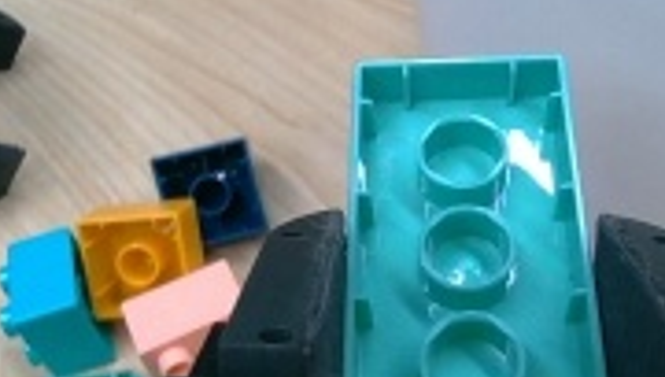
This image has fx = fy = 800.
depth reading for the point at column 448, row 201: 5 inches
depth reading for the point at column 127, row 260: 10 inches
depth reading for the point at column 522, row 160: 5 inches
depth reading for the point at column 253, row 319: 3 inches
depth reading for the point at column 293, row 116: 13 inches
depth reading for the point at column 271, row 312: 3 inches
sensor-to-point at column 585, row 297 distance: 4 inches
